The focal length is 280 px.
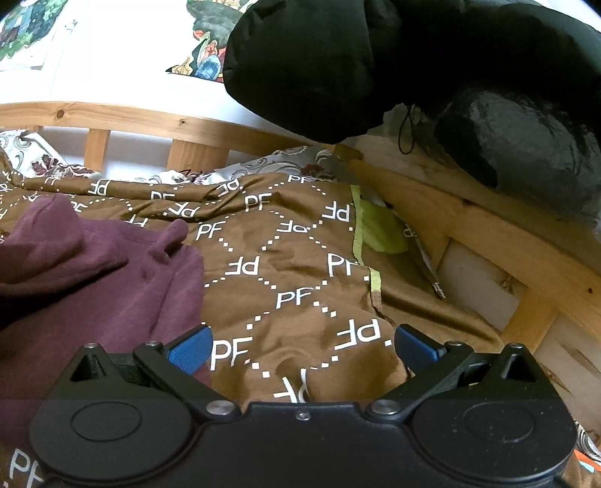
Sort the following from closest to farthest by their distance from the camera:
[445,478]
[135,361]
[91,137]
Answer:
[445,478] < [135,361] < [91,137]

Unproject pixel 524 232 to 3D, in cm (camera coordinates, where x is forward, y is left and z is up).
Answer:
(23.3, -23.7, 2.9)

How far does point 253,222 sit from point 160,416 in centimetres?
27.4

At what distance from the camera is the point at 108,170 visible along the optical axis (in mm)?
451

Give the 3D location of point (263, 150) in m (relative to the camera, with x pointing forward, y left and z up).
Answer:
(0.531, 0.083, 0.219)

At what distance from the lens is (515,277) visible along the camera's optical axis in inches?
9.49

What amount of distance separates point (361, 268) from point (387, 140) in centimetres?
36.5

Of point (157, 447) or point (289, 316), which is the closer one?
point (157, 447)

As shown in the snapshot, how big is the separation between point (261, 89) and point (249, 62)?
3.8cm

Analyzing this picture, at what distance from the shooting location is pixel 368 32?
22.1cm

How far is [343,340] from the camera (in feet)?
0.609

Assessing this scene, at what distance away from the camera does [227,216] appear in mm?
324

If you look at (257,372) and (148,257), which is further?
(148,257)

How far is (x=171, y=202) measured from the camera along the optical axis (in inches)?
12.36

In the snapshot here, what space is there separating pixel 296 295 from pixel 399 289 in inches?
3.75

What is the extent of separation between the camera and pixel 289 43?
24.1 centimetres

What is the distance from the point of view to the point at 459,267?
33.1cm

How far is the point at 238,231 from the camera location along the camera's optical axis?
30.5cm

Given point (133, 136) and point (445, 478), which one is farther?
point (133, 136)

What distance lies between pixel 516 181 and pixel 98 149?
0.654 metres

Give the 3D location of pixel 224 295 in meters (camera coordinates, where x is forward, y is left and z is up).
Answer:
(0.242, 0.071, -0.032)

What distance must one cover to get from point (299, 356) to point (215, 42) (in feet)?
2.033

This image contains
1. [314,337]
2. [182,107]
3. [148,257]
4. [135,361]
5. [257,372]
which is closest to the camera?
[135,361]
